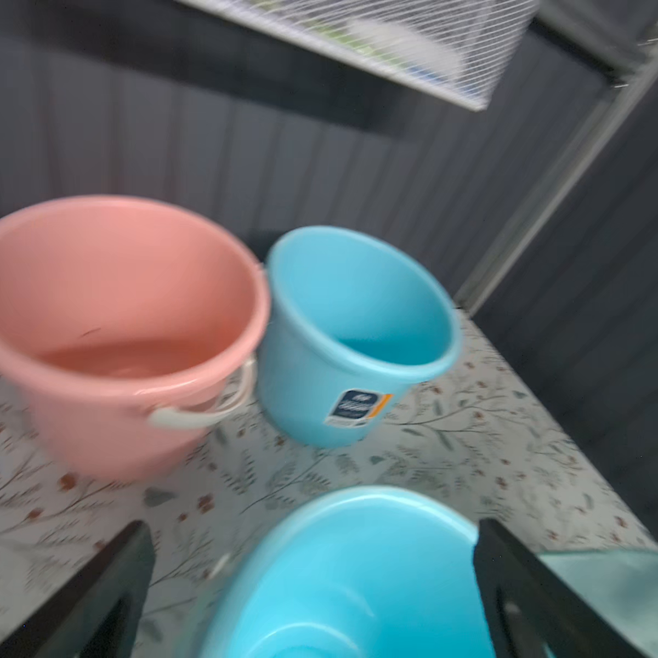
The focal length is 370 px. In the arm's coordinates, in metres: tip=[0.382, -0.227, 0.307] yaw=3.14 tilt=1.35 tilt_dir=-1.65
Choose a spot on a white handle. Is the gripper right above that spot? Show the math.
White handle: at (166, 417)
Spot straight below the gripper: (233, 640)
Gap right in the picture ~ -0.057 m
Gap up in the picture ~ 0.107 m
Picture right, in the arm's axes = (cos(yaw), sin(yaw)) = (cos(3.14), sin(3.14)) = (-1.000, 0.002)
Picture up, in the arm's axes = (-sin(yaw), cos(yaw)) = (-0.002, -1.000)
Move = gap right * picture right + gap up * picture up = -0.057 * (-1.000, 0.002) + 0.107 * (-0.002, -1.000) = (0.057, -0.107) m
Goal = tip + move = (0.382, -0.227) + (0.057, -0.107) = (0.439, -0.334) m
Distance to move = sqrt(0.057**2 + (-0.107)**2) = 0.121 m
Lined up (within 0.02 m)? 0.121 >= 0.02, so no
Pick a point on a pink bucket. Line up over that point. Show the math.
Pink bucket: at (108, 295)
Spot straight below the gripper: (233, 640)
Gap right in the picture ~ -0.155 m
Gap up in the picture ~ 0.269 m
Picture right, in the arm's axes = (cos(yaw), sin(yaw)) = (cos(3.14), sin(3.14)) = (-1.000, 0.002)
Picture up, in the arm's axes = (-sin(yaw), cos(yaw)) = (-0.002, -1.000)
Move = gap right * picture right + gap up * picture up = -0.155 * (-1.000, 0.002) + 0.269 * (-0.002, -1.000) = (0.154, -0.269) m
Goal = tip + move = (0.382, -0.227) + (0.154, -0.269) = (0.536, -0.496) m
Distance to move = sqrt(0.154**2 + (-0.269)**2) = 0.310 m
Lined up before moving (within 0.02 m)? 0.310 >= 0.02, so no
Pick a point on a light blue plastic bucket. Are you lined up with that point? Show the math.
Light blue plastic bucket: at (364, 332)
Spot straight below the gripper: (233, 640)
Gap right in the picture ~ 0.142 m
Gap up in the picture ~ 0.336 m
Picture right, in the arm's axes = (cos(yaw), sin(yaw)) = (cos(3.14), sin(3.14)) = (-1.000, 0.002)
Picture up, in the arm's axes = (-sin(yaw), cos(yaw)) = (-0.002, -1.000)
Move = gap right * picture right + gap up * picture up = 0.142 * (-1.000, 0.002) + 0.336 * (-0.002, -1.000) = (-0.143, -0.336) m
Goal = tip + move = (0.382, -0.227) + (-0.143, -0.336) = (0.239, -0.563) m
Distance to move = sqrt((-0.143)**2 + (-0.336)**2) = 0.365 m
Lined up (within 0.02 m)? 0.365 >= 0.02, so no
